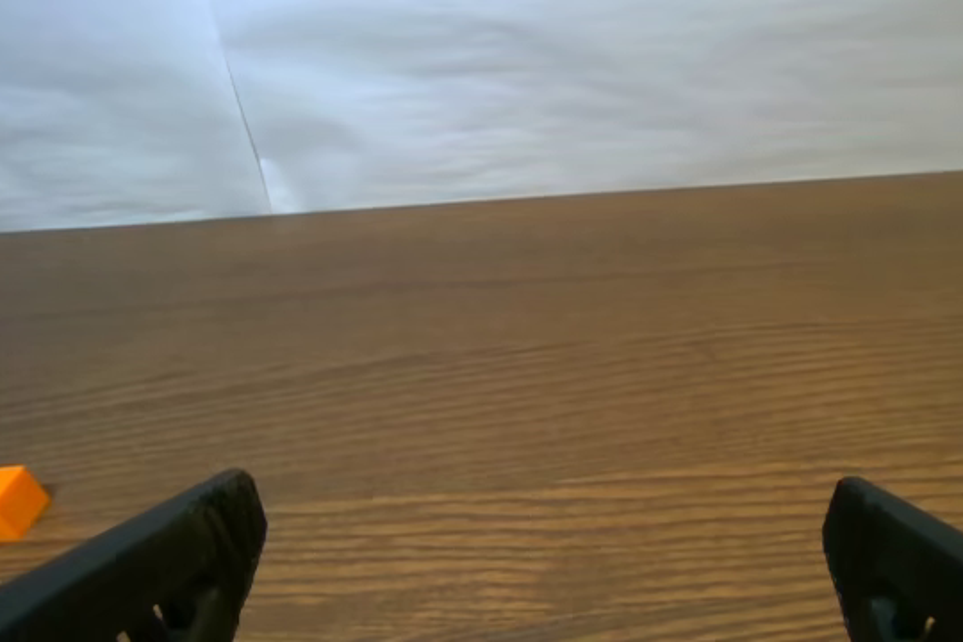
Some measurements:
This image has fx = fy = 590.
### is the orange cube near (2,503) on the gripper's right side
no

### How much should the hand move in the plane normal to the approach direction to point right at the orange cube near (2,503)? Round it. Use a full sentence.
The alignment correction needed for the orange cube near (2,503) in the end effector's frame is 27 centimeters left and 14 centimeters down.

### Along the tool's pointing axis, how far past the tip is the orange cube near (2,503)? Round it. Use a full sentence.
In the gripper's forward direction, the gap from the tips to the orange cube near (2,503) measures 13 centimeters.

